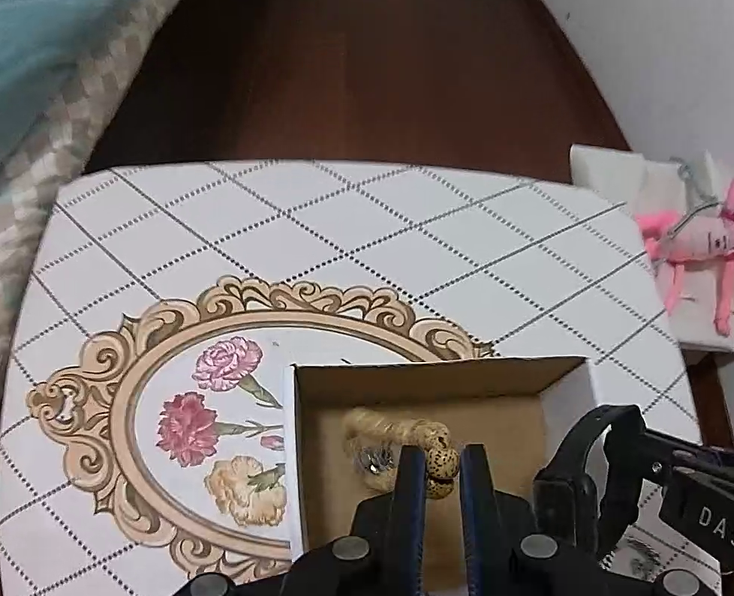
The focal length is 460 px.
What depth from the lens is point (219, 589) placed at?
0.211 feet

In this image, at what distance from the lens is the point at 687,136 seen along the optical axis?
0.82m

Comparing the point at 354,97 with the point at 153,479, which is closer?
the point at 153,479

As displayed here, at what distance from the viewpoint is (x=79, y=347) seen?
0.29 meters

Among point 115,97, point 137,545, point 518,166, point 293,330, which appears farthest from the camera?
point 518,166

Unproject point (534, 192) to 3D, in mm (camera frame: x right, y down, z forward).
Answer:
(155, -103, 406)

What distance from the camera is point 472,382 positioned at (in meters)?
0.28

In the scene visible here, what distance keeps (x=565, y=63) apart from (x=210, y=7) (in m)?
1.22

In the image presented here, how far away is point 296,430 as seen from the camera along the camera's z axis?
23.1 cm

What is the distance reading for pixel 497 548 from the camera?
7.6 cm

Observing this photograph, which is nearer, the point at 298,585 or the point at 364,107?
the point at 298,585

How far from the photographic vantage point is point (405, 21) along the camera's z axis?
4.367 feet

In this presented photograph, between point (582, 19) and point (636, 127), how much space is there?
51.5 centimetres

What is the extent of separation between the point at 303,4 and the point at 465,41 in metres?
0.56

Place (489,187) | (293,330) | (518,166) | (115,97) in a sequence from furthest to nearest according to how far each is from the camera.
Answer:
1. (518,166)
2. (115,97)
3. (489,187)
4. (293,330)

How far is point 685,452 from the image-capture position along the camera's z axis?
14.5 centimetres

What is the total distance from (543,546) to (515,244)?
332 millimetres

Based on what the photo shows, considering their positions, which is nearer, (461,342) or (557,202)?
(461,342)

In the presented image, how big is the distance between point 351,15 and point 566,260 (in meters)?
1.32

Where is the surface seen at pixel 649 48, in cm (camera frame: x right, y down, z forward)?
(69.5, -67.8, 90.2)

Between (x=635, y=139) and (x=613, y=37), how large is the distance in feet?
1.16

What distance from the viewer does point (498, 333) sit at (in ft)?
1.09

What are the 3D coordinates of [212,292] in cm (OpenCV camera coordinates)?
(-11.3, -0.5, 32.5)
